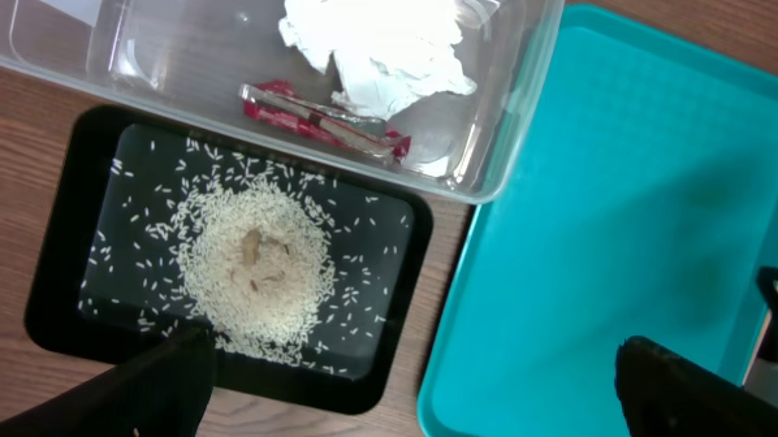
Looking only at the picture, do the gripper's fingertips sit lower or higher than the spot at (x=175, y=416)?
higher
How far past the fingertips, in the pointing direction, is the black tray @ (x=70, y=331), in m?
0.188 meters
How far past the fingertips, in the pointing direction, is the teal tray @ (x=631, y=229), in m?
0.273 meters
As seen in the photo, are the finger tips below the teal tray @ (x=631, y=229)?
yes
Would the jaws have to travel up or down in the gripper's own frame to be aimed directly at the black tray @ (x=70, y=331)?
down
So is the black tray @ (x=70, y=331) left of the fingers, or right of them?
left
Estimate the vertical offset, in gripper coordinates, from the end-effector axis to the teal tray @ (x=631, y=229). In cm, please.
12.2 centimeters down
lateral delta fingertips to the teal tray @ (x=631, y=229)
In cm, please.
20.0 centimeters right
